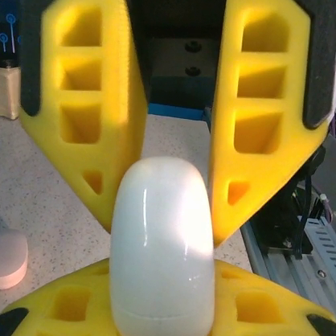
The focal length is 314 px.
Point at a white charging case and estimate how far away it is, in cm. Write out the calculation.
Pixel: (161, 212)
Opposite edges: (110, 256), (213, 256)
Span in the image = 213 - 110 = 103 px
Real span ≈ 1.9 cm
Distance from the camera = focal length * real span / span in the image = 314 * 1.9 / 103 = 5.8 cm
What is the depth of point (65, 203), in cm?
40.1
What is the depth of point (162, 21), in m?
0.113
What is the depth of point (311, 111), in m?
0.070
